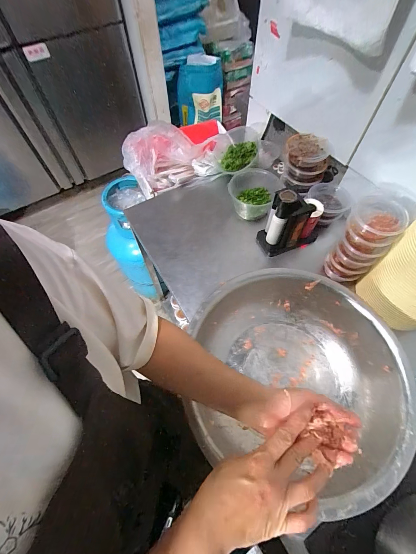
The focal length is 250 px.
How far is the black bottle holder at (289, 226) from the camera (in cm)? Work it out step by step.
Endpoints: (297, 193), (269, 256)
True size ~ 16.9 cm
Apparent size = sqrt((297 - 269)**2 + (256 - 193)**2) = 69 px
Depth = focal length * true size / apparent size = 250 * 16.9 / 69 = 61.2 cm
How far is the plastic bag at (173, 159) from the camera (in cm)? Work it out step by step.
Endpoints: (125, 168), (225, 129)
True size ~ 34.3 cm
Apparent size = sqrt((225 - 125)**2 + (168 - 129)**2) = 107 px
Depth = focal length * true size / apparent size = 250 * 34.3 / 107 = 80.1 cm
